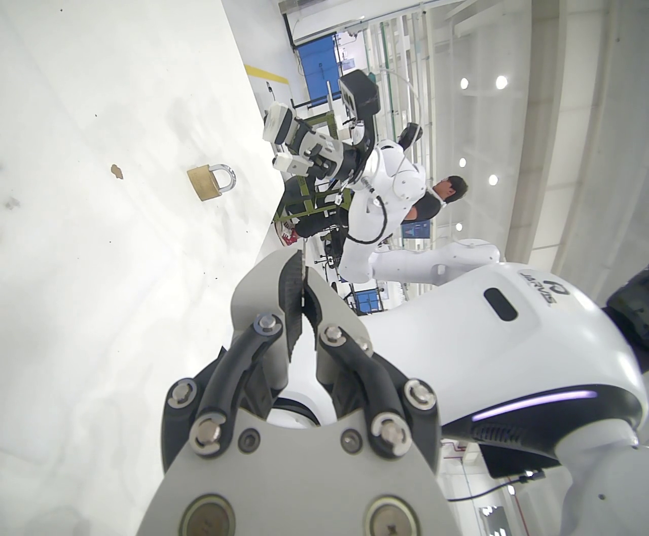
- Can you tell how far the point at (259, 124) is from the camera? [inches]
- Estimated at 25.9in.
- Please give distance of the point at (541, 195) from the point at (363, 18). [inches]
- approx 174.9in
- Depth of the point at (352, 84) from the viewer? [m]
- 0.292m, roughly.
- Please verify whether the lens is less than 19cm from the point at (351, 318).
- Yes.
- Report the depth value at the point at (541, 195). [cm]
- The camera is 316.6cm from the point at (541, 195).
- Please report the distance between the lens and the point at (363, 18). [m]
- The camera is 4.248m from the point at (363, 18).
